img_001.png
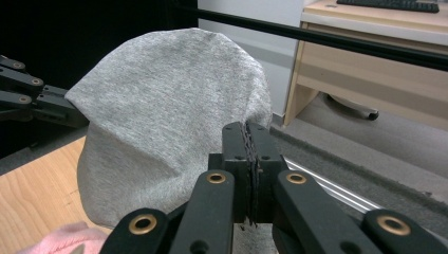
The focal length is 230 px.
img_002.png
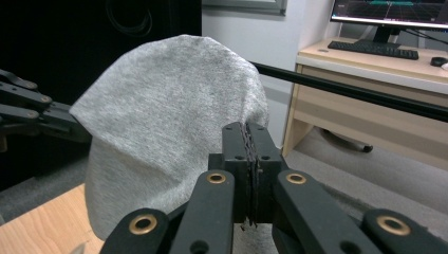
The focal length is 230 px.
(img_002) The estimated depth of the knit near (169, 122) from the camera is 17.1 cm.
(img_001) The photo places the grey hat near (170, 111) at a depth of 17.3 cm.
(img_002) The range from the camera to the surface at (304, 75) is 96.7 cm.
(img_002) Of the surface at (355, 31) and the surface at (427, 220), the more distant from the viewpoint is the surface at (355, 31).
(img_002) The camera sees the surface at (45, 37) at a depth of 107.8 cm.
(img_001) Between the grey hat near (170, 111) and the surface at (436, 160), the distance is 169.4 cm.
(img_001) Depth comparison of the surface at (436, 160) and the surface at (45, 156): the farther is the surface at (436, 160).
